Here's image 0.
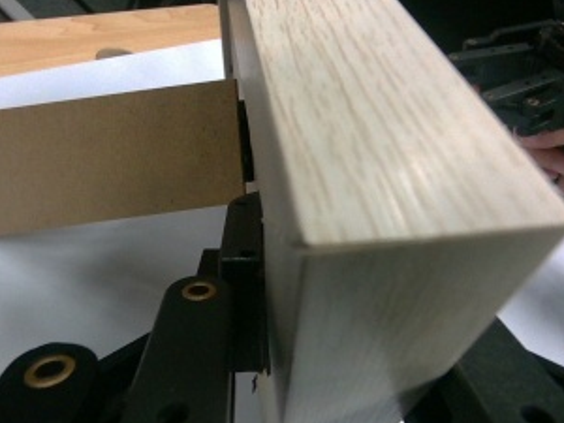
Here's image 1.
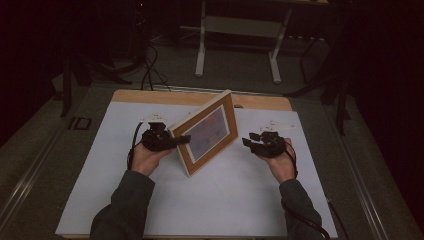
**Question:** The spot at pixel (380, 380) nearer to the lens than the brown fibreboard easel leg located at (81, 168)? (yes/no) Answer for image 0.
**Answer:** yes

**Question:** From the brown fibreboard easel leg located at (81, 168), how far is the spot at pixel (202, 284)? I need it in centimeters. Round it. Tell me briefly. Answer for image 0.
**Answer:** 13 centimeters or so.

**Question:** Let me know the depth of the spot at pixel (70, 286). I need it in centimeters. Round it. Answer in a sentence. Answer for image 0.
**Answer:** Its depth is about 21 centimeters.

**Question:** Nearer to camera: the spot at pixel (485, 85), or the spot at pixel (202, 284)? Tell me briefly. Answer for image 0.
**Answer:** the spot at pixel (202, 284)

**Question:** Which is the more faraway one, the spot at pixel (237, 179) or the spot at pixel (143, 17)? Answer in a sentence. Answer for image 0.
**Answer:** The spot at pixel (143, 17), it's more distant.

